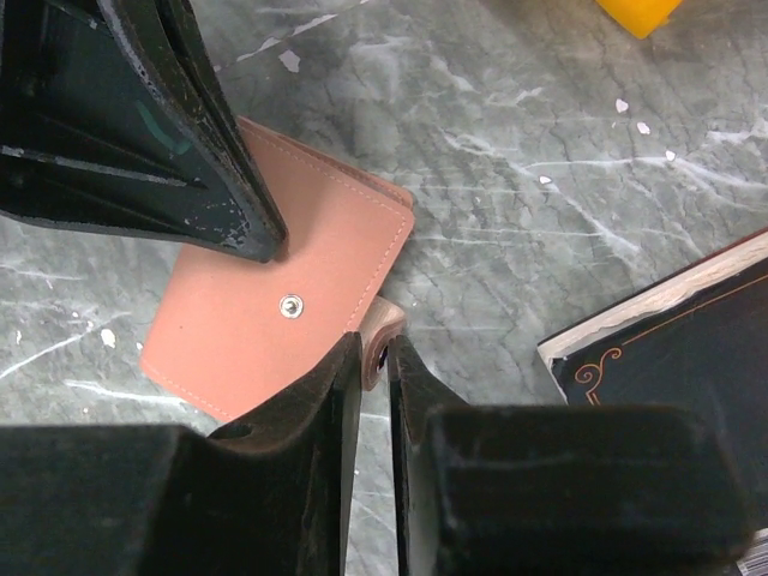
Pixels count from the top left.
[request] how far the black book from gripper fingers
[reply] 9.9 centimeters
